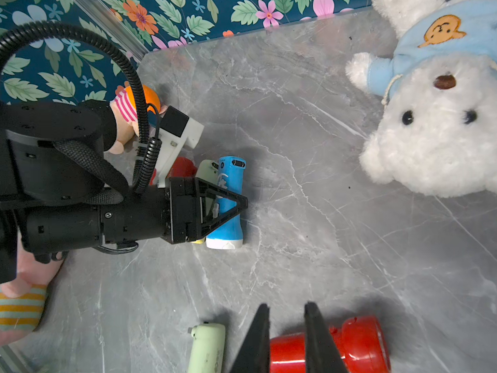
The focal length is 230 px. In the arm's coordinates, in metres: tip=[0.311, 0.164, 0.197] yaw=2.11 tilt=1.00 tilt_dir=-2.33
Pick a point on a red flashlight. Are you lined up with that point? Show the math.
Red flashlight: at (359, 342)
Spot straight below the gripper: (281, 315)
Gap right in the picture ≈ 0.012 m
Gap up in the picture ≈ -0.020 m
Picture right, in the arm's axes = (cos(yaw), sin(yaw)) = (cos(2.11), sin(2.11)) = (-0.513, 0.858)
Picture up, in the arm's axes = (-sin(yaw), cos(yaw)) = (-0.858, -0.513)
Move = gap right × picture right + gap up × picture up = 0.012 × (-0.513, 0.858) + (-0.020) × (-0.858, -0.513) = (0.011, 0.021) m
New position = tip + move = (0.311, 0.164) + (0.011, 0.021) = (0.322, 0.185) m
Distance to move = √(0.011² + 0.021²) = 0.024 m
Lined up (within 0.02 m)? 0.024 ≥ 0.02, so no
